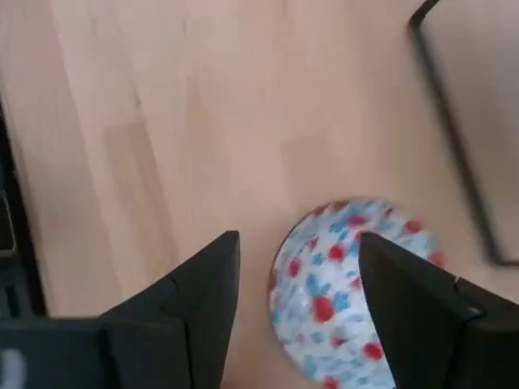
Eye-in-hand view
[request] What horizontal-and-vertical displacement aligns the gripper with the speckled bowl seen at x=351, y=286? Answer in centimetres. Use a full sentence.
[reply] The horizontal and vertical correction to target the speckled bowl seen at x=351, y=286 is 5 centimeters to the right and 10 centimeters down.
[request] With 6 centimeters more along my pointing direction, would I still be short of the speckled bowl seen at x=351, y=286?
[reply] yes
